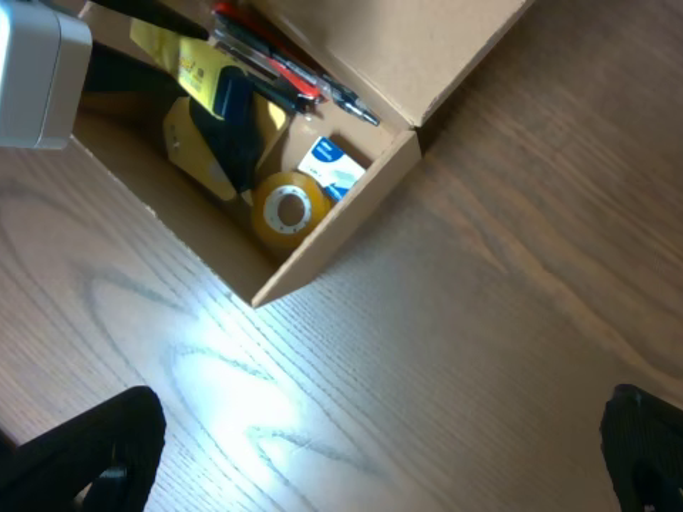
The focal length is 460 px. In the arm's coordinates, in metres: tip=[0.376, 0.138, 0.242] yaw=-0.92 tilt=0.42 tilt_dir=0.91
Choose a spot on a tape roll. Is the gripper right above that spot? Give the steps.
Tape roll: at (292, 187)
Going straight down, the gripper lands at: (416, 293)
Error right in the picture ≈ -0.088 m
Error up in the picture ≈ 0.077 m
Picture right, in the arm's axes = (cos(yaw), sin(yaw)) = (cos(-0.92), sin(-0.92)) = (0.606, -0.796)
Picture up, in the arm's axes = (-sin(yaw), cos(yaw)) = (0.796, 0.606)
Move = error right * picture right + error up * picture up = -0.088 * (0.606, -0.796) + 0.077 * (0.796, 0.606) = (0.008, 0.117) m
Target = tip + move = (0.376, 0.138) + (0.008, 0.117) = (0.384, 0.255) m
Distance to move = sqrt(0.008^2 + 0.117^2) = 0.117 m
Lined up (within 0.02 m)? 0.117 >= 0.02, so no
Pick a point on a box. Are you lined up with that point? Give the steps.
Box: at (400, 47)
Going straight down, the gripper lands at: (416, 293)
Error right in the picture ≈ -0.005 m
Error up in the picture ≈ 0.138 m
Picture right, in the arm's axes = (cos(yaw), sin(yaw)) = (cos(-0.92), sin(-0.92)) = (0.606, -0.796)
Picture up, in the arm's axes = (-sin(yaw), cos(yaw)) = (0.796, 0.606)
Move = error right * picture right + error up * picture up = -0.005 * (0.606, -0.796) + 0.138 * (0.796, 0.606) = (0.107, 0.088) m
Target = tip + move = (0.376, 0.138) + (0.107, 0.088) = (0.483, 0.226) m
Distance to move = sqrt(0.107^2 + 0.088^2) = 0.139 m
Lined up (within 0.02 m)? 0.139 >= 0.02, so no
